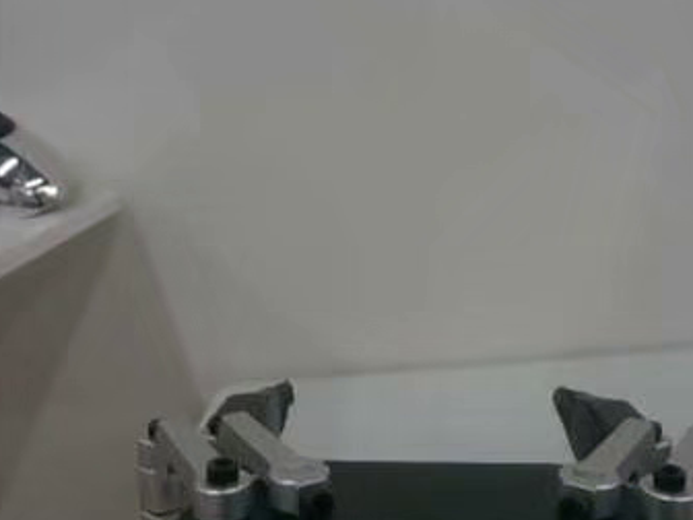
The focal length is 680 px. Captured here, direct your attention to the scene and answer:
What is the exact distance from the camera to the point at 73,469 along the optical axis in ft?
2.534

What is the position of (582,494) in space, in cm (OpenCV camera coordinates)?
(5.3, 5.2, 15.0)

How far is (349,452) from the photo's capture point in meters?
0.567

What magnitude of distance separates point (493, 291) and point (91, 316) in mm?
410

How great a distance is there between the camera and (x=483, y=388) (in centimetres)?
63.9

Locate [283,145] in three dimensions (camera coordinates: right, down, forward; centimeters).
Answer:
(-5.8, -10.9, 64.6)

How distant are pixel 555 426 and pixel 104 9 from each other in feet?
1.780

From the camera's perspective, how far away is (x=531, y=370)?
0.661 metres

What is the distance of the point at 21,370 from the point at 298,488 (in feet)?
2.221

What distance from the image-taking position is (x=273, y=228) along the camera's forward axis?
2.205 ft

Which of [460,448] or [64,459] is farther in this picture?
[64,459]

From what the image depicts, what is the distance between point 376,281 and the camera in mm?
678

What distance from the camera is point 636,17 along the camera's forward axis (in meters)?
0.580

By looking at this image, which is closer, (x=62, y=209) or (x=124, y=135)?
(x=62, y=209)

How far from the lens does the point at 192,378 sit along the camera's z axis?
2.394 ft

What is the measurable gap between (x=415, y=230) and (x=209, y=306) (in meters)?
0.224

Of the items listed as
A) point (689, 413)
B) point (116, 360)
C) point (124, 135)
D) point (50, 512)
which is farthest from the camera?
point (50, 512)

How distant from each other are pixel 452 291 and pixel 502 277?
0.051m

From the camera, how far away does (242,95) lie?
0.636m

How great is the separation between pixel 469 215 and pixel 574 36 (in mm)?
191

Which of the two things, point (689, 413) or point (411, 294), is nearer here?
point (689, 413)

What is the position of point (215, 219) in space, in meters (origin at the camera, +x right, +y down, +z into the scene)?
(-0.126, -0.040, 0.675)

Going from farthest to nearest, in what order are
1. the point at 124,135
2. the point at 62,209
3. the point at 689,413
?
the point at 124,135
the point at 62,209
the point at 689,413
